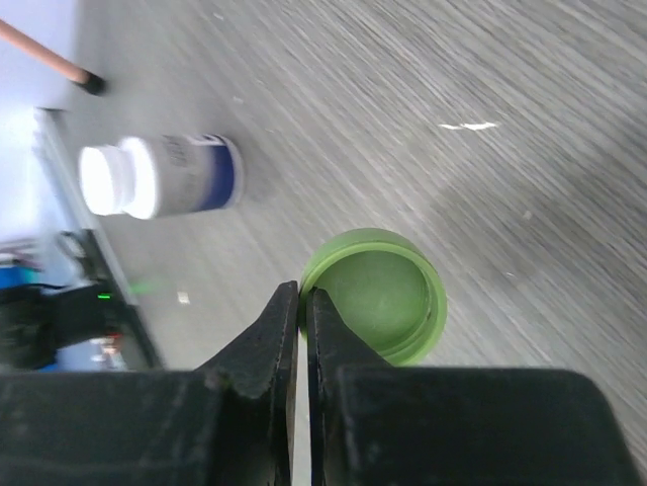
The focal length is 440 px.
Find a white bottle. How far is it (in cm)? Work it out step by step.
Pixel: (164, 176)
Edges: (80, 179), (244, 174)
Size in the image = √((244 − 80)² + (179 − 174)²) = 164 px
Actual size ≈ 9.7 cm
Depth = focal length × actual size ÷ size in the image = 440 × 9.7 ÷ 164 = 26.0 cm
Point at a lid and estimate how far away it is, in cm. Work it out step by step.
Pixel: (107, 179)
Edges: (106, 146), (106, 214)
Size in the image = 214 − 146 = 68 px
Actual size ≈ 3.8 cm
Depth = focal length × actual size ÷ size in the image = 440 × 3.8 ÷ 68 = 24.6 cm
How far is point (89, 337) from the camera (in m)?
0.474
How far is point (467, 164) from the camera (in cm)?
17.7
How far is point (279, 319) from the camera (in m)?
0.108
